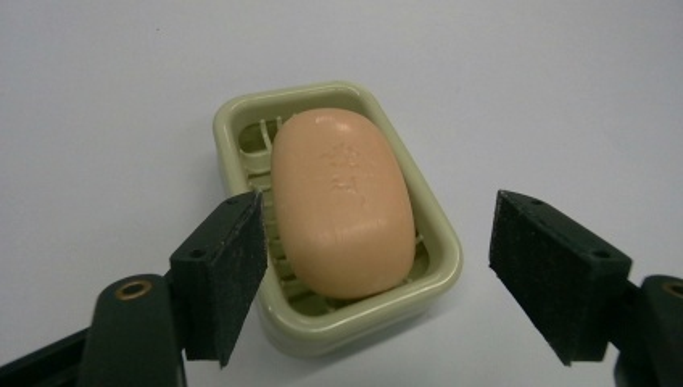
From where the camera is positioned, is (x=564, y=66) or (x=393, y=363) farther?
(x=564, y=66)

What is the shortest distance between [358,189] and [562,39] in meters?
0.28

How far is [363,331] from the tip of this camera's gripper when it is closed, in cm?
4.8

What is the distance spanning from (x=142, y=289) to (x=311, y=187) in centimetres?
8.0

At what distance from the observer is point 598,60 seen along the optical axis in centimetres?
29.6

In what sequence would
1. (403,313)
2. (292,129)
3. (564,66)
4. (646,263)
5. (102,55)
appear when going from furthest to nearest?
(564,66), (102,55), (646,263), (292,129), (403,313)

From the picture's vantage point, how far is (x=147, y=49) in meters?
0.23

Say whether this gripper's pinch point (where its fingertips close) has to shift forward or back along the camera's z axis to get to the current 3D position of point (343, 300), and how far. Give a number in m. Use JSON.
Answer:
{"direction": "forward", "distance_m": 0.028}

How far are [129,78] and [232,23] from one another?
0.278ft

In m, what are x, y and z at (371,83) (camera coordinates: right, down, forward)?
(0.020, -0.077, 0.242)

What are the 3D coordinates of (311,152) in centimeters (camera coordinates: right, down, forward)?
(-1.3, -1.8, 14.9)

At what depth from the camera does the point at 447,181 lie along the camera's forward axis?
0.20m

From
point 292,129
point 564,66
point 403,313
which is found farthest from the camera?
point 564,66

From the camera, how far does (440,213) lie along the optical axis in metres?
0.15

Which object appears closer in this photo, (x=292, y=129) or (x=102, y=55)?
(x=292, y=129)

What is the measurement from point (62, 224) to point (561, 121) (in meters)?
0.31

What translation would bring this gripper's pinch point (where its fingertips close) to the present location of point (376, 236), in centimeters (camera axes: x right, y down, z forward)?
(0.3, 0.9, 1.9)

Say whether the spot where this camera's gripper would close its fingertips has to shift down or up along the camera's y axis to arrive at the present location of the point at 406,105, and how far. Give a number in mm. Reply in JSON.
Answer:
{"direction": "up", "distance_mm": 66}

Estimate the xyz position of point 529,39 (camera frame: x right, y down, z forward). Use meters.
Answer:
(0.161, -0.133, 0.299)

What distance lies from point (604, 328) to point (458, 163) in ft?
0.50

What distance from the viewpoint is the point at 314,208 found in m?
0.14

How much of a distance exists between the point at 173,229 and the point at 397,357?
119mm

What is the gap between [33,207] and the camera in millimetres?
164

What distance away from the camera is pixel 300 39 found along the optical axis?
0.842 ft

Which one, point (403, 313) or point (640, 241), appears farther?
point (640, 241)

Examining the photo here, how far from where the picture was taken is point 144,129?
0.641ft

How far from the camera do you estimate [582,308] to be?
0.07 metres
